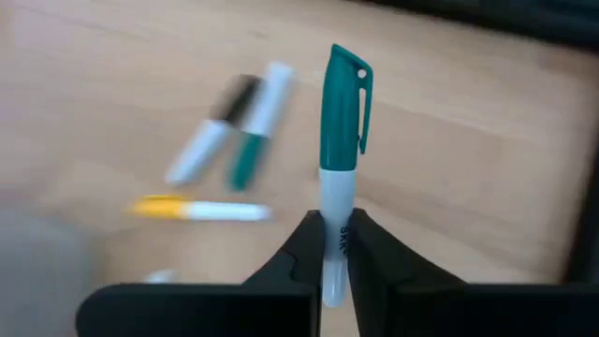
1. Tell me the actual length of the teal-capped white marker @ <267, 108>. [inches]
About 3.7in.
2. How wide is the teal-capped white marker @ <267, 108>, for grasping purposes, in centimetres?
About 1.9cm.
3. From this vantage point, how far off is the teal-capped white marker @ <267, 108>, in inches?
About 8.2in.
